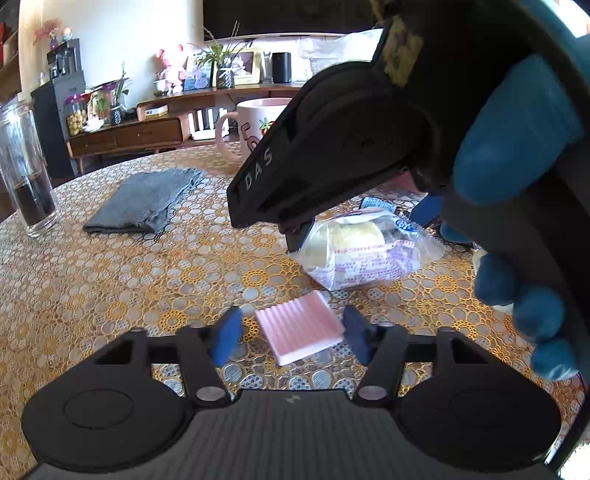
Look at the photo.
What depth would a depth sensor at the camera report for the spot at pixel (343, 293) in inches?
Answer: 7.3
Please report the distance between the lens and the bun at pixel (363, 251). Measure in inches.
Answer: 6.1
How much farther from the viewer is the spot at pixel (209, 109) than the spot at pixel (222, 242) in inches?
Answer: 53.4
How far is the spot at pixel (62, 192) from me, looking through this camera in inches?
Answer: 14.0
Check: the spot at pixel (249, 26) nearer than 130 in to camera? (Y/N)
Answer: Y.
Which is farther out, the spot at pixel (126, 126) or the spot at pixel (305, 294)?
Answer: spot at pixel (126, 126)
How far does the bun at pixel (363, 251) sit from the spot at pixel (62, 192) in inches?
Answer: 19.6
